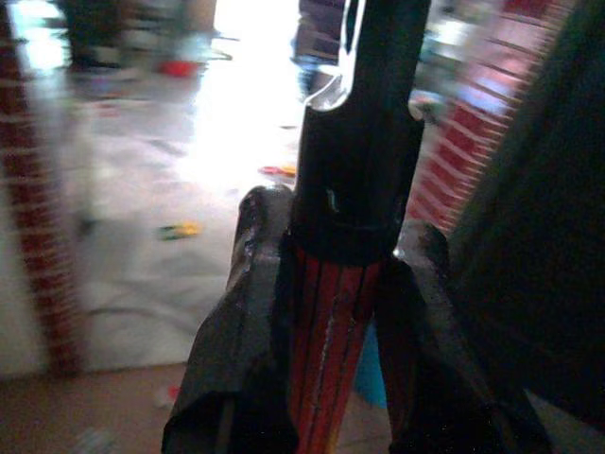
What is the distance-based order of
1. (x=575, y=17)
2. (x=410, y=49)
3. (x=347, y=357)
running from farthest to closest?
(x=575, y=17), (x=347, y=357), (x=410, y=49)

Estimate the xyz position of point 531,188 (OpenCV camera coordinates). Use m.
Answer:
(0.545, -0.088, 0.927)

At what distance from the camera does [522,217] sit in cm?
96.1

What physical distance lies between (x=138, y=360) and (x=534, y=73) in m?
1.110

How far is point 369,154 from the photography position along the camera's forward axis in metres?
0.065

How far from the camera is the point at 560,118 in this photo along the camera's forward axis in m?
0.848

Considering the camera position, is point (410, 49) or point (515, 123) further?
point (515, 123)

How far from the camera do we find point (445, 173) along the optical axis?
999mm

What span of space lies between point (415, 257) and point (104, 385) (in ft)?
3.305

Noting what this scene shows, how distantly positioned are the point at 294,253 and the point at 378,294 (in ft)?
0.069

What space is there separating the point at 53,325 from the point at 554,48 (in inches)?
46.35

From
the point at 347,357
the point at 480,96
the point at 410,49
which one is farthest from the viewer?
the point at 480,96

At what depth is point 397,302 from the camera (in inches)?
2.87

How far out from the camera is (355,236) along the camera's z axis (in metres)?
0.072

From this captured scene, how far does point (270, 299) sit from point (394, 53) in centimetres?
4.4

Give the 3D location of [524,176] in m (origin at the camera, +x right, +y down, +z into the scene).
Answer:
(0.525, -0.117, 0.925)

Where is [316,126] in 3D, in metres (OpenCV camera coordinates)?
(0.002, -0.017, 0.066)

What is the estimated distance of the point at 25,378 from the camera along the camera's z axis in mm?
863

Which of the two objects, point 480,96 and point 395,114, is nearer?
point 395,114

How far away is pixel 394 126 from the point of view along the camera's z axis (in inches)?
2.54

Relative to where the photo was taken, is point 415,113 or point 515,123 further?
point 515,123

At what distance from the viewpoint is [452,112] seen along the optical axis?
98.0 cm
